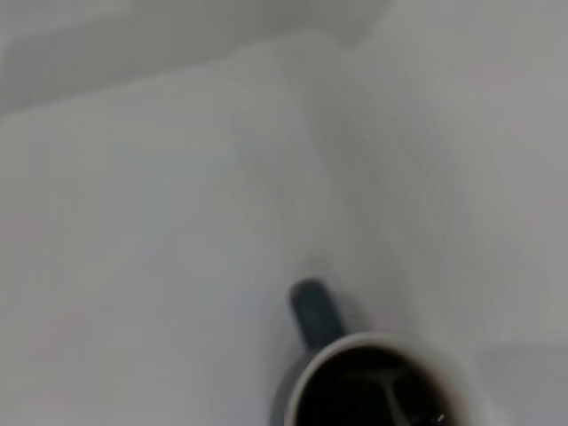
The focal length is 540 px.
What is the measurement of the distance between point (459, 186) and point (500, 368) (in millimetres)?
114

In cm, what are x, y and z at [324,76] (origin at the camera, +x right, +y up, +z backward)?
(2.4, 9.6, -37.6)

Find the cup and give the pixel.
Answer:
[368, 382]

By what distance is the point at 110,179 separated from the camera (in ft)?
1.12

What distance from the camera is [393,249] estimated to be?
1.096ft

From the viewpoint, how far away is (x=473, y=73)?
1.251 ft

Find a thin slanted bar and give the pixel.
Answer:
(387, 400)

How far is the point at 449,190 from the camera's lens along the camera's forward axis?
350 millimetres

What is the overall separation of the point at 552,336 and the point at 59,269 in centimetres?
29.4

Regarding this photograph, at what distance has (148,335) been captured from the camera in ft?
1.02

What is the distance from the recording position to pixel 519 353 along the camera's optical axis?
1.039 feet

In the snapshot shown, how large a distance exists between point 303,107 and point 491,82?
5.25 inches

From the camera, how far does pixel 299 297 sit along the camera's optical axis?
31.4cm

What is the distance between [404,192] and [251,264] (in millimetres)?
109

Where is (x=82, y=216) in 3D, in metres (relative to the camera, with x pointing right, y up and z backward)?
(-0.128, -0.001, -0.334)

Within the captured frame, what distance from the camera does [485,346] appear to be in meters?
0.32
